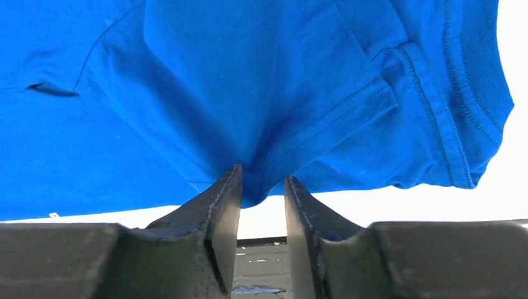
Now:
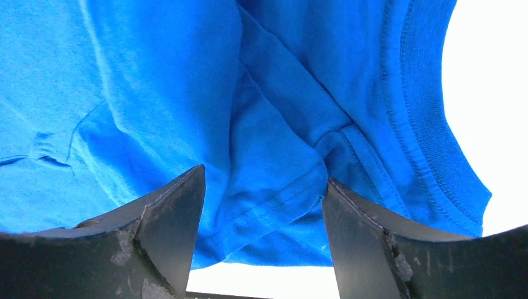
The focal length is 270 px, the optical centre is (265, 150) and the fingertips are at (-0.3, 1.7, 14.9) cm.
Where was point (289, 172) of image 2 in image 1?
[342, 89]
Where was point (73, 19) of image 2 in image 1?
out of view
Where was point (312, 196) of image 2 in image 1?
[367, 111]
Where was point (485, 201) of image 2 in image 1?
[509, 111]
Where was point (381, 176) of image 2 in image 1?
[435, 92]
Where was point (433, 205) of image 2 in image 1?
[466, 115]
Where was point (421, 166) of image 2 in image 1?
[461, 80]
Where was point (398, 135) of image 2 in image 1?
[446, 50]
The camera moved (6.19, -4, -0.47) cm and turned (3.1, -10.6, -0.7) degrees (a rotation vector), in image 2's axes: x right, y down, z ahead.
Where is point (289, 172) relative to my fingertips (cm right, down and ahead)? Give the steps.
Match in image 1: (342, 89)
Lens distortion: small
Without the rotation = (342, 89) rotated by (-3.1, 10.6, 0.7) degrees = (399, 102)
Shift in x = 399 − 289 = 110 px
Pixels from centre = 399 − 265 = 134 px
Depth = (focal length × move right − pixels from centre × move ahead) ÷ shift = (270 × 6.19 − 134 × (-0.47)) ÷ 110 = (1671.3 − (-62.98)) ÷ 110 = 1734.28 ÷ 110 = 15.8 cm
Right of the camera = (x − centre x) × depth ÷ focal length = (289 − 265) × 15.8 ÷ 270 = 1.4 cm
Down from the camera = (y − centre y) × depth ÷ focal length = (172 − 150) × 15.8 ÷ 270 = 1.3 cm
Offset = (right, down, depth) − fingertips = (1.4, 1.3, 15.8) − (-0.3, 1.7, 14.9) = (1.7, -0.4, 0.9) cm
Between the fingers? maybe
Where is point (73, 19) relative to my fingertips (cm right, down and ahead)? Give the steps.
Match in image 1: out of view, so can't triangulate
Depth ≈ 13.5 cm
Right of the camera ≈ -9.8 cm
Down from the camera ≈ -6.6 cm
Offset = (right, down, depth) − fingertips = (-9.8, -6.6, 13.5) − (-0.3, 1.7, 14.9) = (-9.5, -8.3, -1.4) cm
Between the fingers? no
